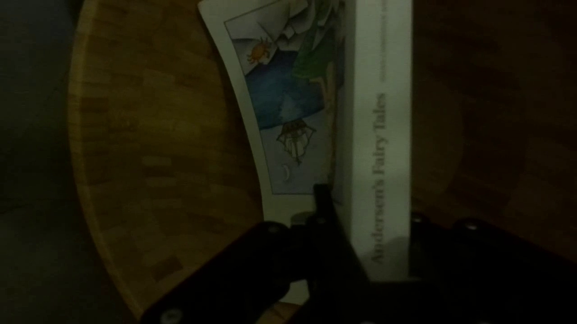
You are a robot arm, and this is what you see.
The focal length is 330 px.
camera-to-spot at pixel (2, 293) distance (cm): 17
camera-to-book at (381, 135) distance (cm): 12
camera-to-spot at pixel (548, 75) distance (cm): 17
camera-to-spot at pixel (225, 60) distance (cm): 20
